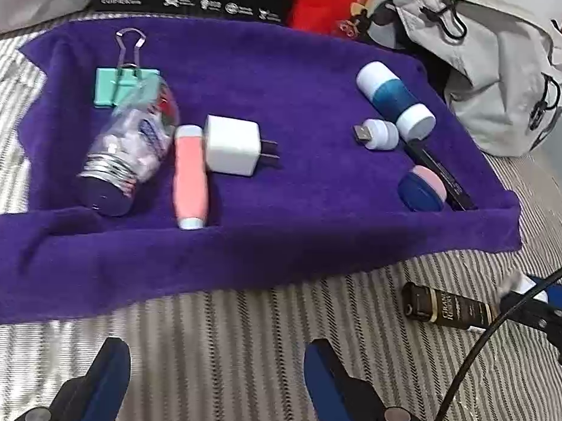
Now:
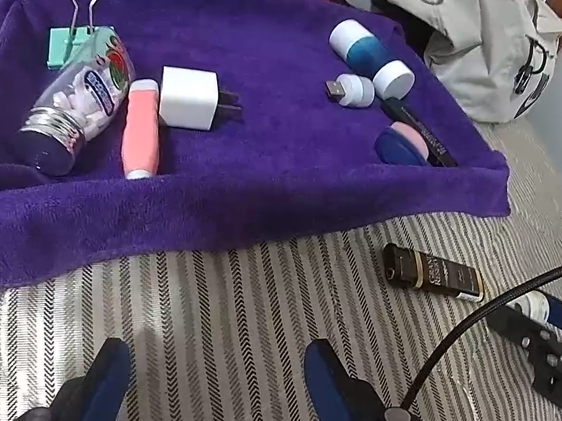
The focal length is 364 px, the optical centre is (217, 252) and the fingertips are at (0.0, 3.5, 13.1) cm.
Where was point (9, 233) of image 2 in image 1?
[76, 272]
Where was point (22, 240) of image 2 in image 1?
[88, 279]
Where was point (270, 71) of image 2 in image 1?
[302, 114]
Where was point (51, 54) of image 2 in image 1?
[98, 94]
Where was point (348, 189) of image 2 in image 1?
[373, 233]
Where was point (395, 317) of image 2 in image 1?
[411, 348]
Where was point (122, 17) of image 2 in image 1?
[164, 57]
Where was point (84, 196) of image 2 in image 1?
[145, 242]
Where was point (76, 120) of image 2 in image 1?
[131, 165]
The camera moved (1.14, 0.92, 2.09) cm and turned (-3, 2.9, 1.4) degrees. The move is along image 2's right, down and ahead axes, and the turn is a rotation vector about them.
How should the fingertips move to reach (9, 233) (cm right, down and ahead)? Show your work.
Same point in image 1: (76, 272)
Lens distortion: too large to triangulate
Depth ≈ 11.1 cm
Right of the camera ≈ -7.2 cm
Down from the camera ≈ -0.7 cm
From the fingertips = (right, down, depth) − fingertips = (-7.2, -0.7, 11.1) − (0.0, 3.5, 13.1) = (-7.2, -4.2, -2.0) cm
Between the fingers? no
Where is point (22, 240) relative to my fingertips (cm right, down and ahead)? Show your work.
Same point in image 1: (88, 279)
Lens distortion: too large to triangulate
Depth ≈ 11.5 cm
Right of the camera ≈ -6.9 cm
Down from the camera ≈ -0.4 cm
From the fingertips = (right, down, depth) − fingertips = (-6.9, -0.4, 11.5) − (0.0, 3.5, 13.1) = (-6.9, -3.9, -1.6) cm
Between the fingers? no
